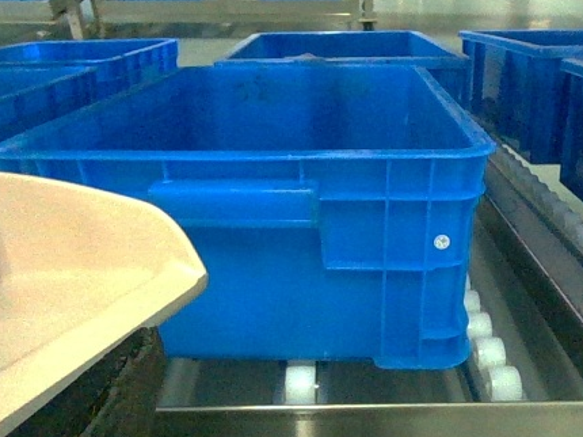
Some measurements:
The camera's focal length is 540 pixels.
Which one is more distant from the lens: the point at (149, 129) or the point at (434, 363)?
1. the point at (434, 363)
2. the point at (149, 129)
2.
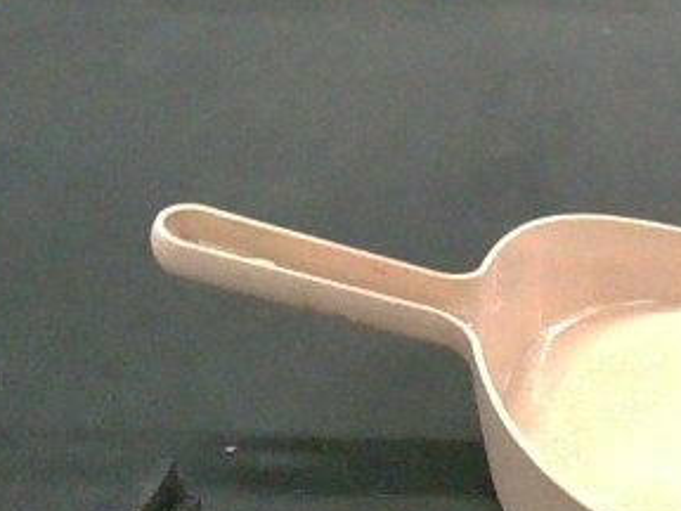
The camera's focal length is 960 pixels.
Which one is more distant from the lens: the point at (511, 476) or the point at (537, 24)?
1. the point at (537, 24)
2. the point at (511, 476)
1.
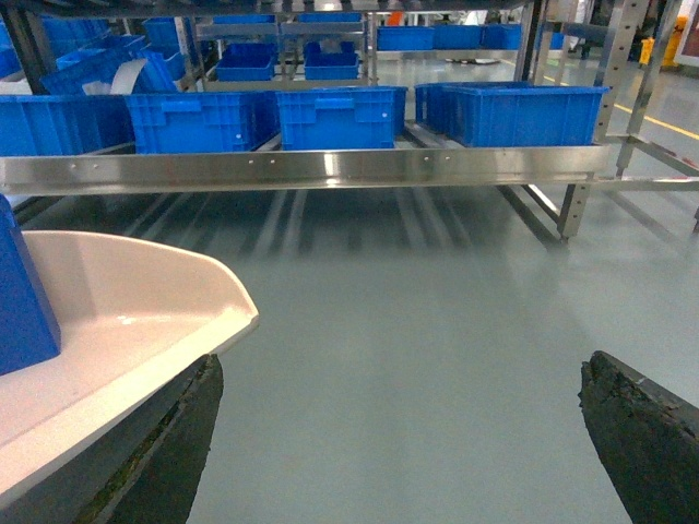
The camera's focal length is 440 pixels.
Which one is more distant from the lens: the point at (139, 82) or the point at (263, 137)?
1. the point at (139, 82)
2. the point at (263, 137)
1.
